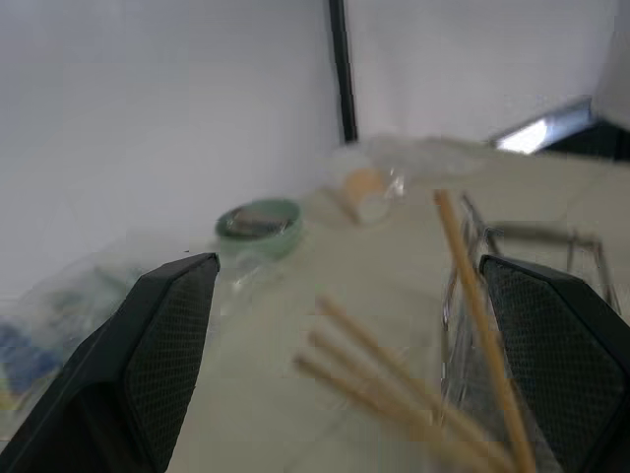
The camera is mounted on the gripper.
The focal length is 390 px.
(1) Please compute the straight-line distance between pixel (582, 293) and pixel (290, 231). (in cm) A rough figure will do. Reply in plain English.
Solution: Taking depth into account, pixel (582, 293) and pixel (290, 231) are 50 cm apart.
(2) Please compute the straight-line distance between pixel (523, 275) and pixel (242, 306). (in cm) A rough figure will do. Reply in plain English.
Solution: Taking depth into account, pixel (523, 275) and pixel (242, 306) are 41 cm apart.
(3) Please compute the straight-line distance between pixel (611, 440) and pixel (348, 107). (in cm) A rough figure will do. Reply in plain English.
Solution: Taking depth into account, pixel (611, 440) and pixel (348, 107) are 103 cm apart.
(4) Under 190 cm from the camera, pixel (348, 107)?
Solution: yes
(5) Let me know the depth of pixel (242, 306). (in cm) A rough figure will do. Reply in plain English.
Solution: Along the camera's viewing axis, pixel (242, 306) is 47 cm out.
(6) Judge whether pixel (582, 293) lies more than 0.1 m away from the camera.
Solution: no
